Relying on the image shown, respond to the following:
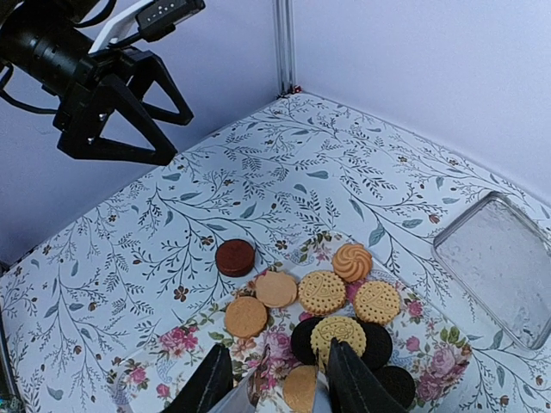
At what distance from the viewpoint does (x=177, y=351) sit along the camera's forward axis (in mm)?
249

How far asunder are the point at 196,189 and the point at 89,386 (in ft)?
0.974

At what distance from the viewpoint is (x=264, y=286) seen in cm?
27.9

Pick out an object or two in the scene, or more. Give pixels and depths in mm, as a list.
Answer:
- plate [172, 344]: 251 mm

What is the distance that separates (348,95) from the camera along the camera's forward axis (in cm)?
57.4

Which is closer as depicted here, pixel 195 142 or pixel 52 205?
pixel 52 205

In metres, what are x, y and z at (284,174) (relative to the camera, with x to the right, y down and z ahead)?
(0.012, -0.044, 0.426)

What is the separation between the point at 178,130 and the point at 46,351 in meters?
0.443

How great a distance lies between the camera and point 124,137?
18.31 inches

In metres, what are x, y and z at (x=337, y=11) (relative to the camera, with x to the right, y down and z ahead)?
(0.118, -0.372, 0.473)

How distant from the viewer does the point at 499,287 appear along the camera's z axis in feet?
0.859

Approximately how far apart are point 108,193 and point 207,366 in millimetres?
510

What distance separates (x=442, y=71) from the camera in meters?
0.402

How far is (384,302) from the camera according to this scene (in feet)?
0.851

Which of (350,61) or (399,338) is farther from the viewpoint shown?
(350,61)

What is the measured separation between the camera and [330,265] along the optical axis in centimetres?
30.8

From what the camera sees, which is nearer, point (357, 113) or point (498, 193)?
point (498, 193)

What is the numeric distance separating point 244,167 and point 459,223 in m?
0.318
